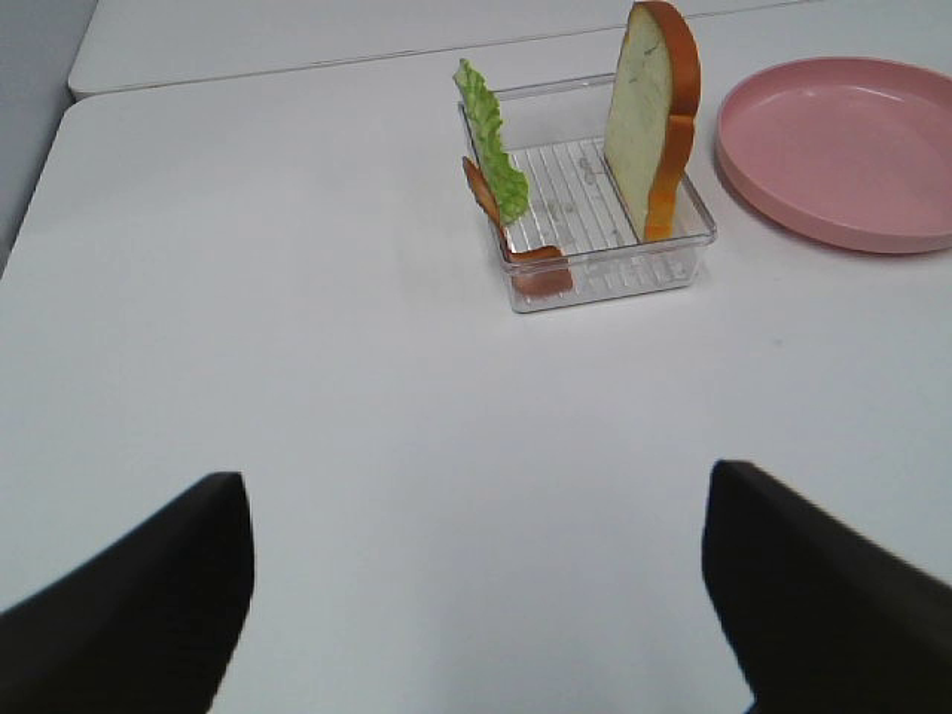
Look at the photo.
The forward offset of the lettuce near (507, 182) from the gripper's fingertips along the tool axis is 412 mm.
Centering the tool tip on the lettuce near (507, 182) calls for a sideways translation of 30 mm to the right.
